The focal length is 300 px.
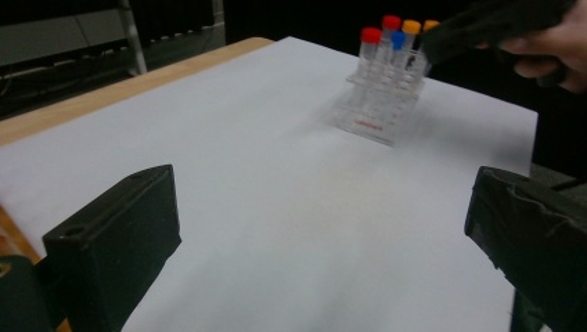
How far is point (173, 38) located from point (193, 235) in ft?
8.09

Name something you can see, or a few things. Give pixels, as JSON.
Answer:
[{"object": "clear rack", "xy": [378, 111]}]

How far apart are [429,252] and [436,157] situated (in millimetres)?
152

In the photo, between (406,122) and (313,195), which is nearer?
(313,195)

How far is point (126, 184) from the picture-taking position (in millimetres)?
75

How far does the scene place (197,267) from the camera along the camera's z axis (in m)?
0.24

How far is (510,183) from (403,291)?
190 mm

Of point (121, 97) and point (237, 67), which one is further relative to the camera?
point (237, 67)

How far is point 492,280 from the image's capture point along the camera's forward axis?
24.9 cm

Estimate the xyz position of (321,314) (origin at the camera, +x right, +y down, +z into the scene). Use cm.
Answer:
(2.1, 10.8, 21.8)

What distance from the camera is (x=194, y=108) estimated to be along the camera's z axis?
0.42 meters

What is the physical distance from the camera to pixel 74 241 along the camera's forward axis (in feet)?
0.18

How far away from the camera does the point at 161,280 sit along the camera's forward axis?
230mm

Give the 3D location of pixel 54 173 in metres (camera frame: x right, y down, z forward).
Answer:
(-0.247, 0.007, 0.309)

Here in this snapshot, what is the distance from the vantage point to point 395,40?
0.37 meters

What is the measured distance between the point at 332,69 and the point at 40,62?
199.0 cm

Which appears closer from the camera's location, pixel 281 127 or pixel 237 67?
pixel 281 127

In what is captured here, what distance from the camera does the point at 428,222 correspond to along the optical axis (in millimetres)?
293
